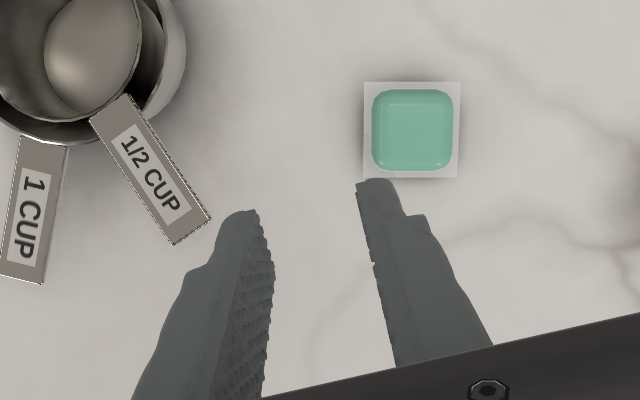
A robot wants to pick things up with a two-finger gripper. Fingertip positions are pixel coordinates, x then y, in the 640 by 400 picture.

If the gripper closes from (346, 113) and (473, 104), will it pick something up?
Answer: Yes

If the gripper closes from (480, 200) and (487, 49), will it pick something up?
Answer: No

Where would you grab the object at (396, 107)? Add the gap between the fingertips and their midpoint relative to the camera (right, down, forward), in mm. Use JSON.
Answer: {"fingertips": [[339, 130], [480, 129]], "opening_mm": 67, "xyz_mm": [42, -33, 272]}

